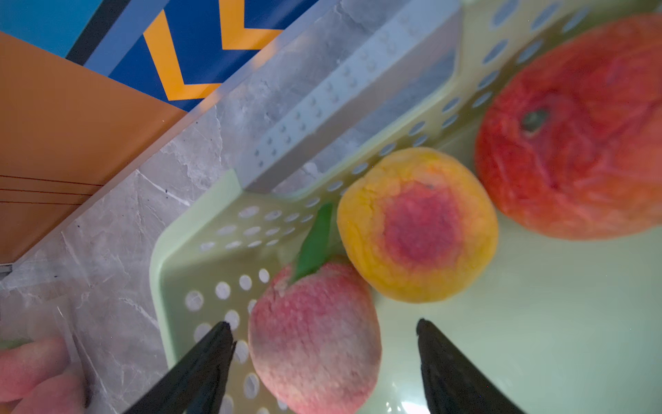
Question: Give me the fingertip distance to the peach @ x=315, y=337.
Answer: about 0.6 centimetres

